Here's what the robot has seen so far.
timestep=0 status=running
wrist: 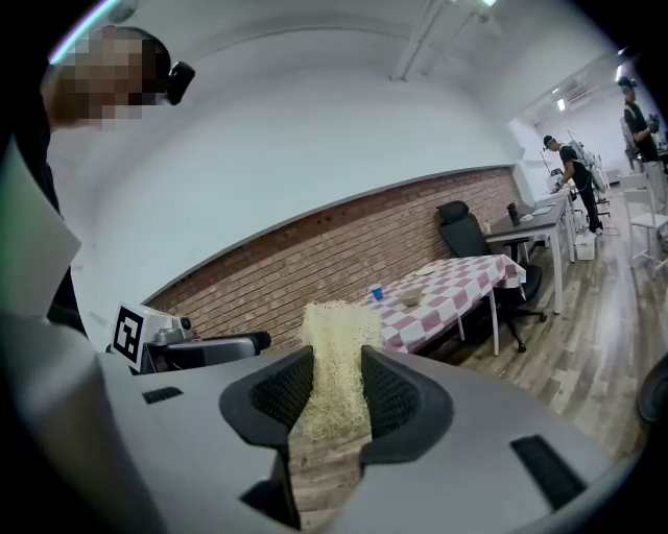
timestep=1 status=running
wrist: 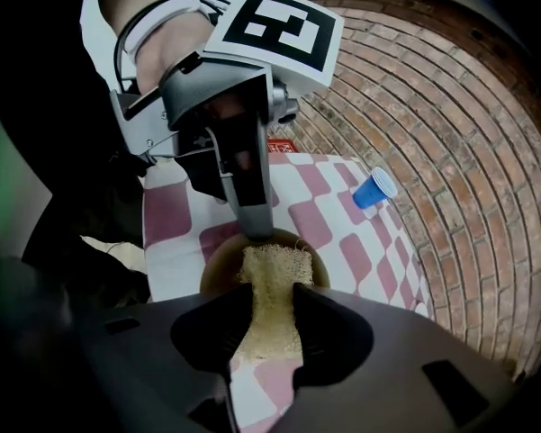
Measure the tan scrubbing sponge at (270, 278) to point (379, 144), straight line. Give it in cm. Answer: 53.7
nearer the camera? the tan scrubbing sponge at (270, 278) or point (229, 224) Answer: tan scrubbing sponge at (270, 278)
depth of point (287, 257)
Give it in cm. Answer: 12.4
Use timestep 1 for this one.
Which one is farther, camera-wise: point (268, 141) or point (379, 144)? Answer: point (268, 141)
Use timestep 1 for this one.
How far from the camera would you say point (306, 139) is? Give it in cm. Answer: 64.9
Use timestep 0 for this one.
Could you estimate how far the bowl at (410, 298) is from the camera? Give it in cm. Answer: 66.4
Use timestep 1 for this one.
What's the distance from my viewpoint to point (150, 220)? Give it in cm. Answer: 15.3
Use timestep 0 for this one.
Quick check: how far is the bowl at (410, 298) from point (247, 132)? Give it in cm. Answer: 155.8
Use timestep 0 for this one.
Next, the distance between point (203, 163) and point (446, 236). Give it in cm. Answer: 197.2
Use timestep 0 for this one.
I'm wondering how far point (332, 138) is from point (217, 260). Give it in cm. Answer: 126.6
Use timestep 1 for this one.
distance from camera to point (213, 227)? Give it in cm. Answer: 17.8
